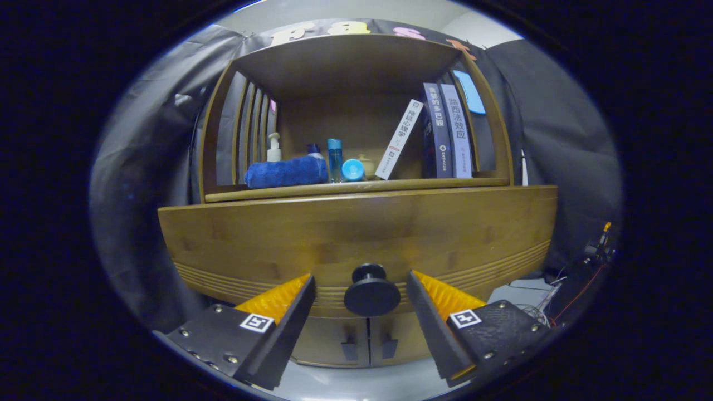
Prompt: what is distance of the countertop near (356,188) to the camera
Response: 0.240 meters

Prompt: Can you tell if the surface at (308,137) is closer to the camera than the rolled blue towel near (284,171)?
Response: No

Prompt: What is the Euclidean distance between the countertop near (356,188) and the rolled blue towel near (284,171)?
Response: 0.175 meters

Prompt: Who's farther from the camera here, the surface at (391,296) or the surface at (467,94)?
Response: The surface at (467,94)

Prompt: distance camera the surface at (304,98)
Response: 0.523 meters

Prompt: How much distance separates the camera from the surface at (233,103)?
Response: 0.500 meters

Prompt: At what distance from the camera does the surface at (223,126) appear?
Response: 0.504 meters

